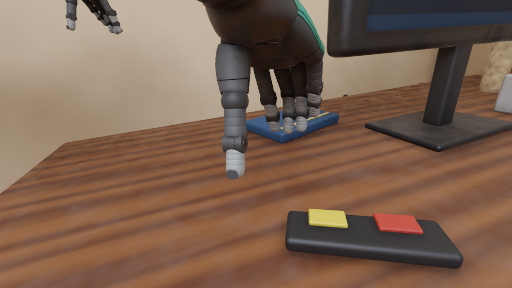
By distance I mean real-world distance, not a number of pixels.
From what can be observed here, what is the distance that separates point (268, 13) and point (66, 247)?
1.100ft

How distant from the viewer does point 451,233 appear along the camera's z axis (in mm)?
237

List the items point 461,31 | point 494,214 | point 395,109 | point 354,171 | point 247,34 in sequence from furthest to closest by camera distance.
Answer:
1. point 395,109
2. point 461,31
3. point 354,171
4. point 494,214
5. point 247,34

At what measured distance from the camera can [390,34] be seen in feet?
1.164

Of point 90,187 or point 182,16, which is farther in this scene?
point 182,16

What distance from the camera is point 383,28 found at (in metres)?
0.344

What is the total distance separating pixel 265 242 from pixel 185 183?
0.624 ft

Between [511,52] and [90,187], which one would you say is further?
[511,52]

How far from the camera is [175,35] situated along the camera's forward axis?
869mm

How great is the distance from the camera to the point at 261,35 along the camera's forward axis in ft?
0.477

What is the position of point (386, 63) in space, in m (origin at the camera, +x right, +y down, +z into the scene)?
(0.774, -0.477, 1.293)

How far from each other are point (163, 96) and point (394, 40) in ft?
2.764

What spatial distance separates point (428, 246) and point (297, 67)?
20.9cm

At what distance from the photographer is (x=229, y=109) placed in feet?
0.561

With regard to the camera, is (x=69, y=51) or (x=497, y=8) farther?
(x=69, y=51)

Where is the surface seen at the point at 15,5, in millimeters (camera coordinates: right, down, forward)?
(-761, -438, 690)

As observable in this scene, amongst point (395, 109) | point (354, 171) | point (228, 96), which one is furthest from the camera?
point (395, 109)

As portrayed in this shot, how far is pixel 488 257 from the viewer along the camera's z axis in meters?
0.208

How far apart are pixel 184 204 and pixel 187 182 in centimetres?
6.3

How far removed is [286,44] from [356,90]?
1.277 metres

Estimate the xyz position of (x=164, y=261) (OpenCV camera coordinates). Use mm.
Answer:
(-97, 125, 232)

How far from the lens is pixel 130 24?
2.650 ft

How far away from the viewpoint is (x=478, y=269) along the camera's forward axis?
0.650 ft
